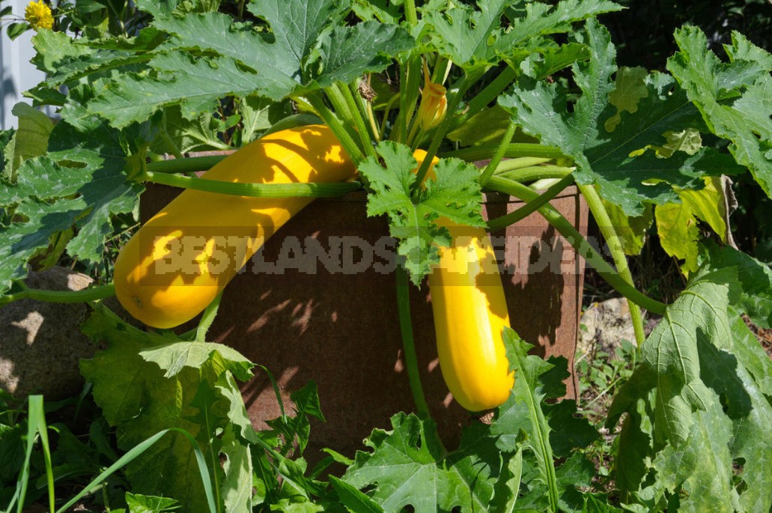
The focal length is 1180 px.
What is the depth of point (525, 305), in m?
1.30
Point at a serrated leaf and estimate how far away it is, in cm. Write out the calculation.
Pixel: (626, 135)
Endpoints: (522, 79), (737, 171)
Apparent size = √((737 - 522)² + (171 - 79)²) = 234 px
Physical size ≈ 22.5 cm
Distance from the camera = focal length × physical size / apparent size = 1180 × 22.5 / 234 = 113.5 cm
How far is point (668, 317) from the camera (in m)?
1.20
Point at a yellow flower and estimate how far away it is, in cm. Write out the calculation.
Pixel: (431, 102)
Endpoints: (425, 62), (430, 127)
Apparent size = √((430 - 425)² + (127 - 62)²) = 65 px
Physical size ≈ 6.6 cm
Distance from the camera = focal length × physical size / apparent size = 1180 × 6.6 / 65 = 119.8 cm
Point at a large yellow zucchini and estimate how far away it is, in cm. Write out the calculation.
Pixel: (471, 317)
Endpoints: (424, 152), (482, 410)
Apparent size = √((482 - 424)² + (410 - 152)²) = 264 px
Physical size ≈ 27.0 cm
Distance from the camera = focal length × physical size / apparent size = 1180 × 27.0 / 264 = 120.7 cm
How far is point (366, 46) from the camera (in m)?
1.09
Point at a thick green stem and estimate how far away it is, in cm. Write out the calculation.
Pixel: (254, 187)
Endpoints: (145, 179), (359, 187)
Apparent size = √((359 - 145)² + (187 - 179)²) = 214 px
Physical size ≈ 21.0 cm
Distance from the camera = focal length × physical size / apparent size = 1180 × 21.0 / 214 = 115.8 cm
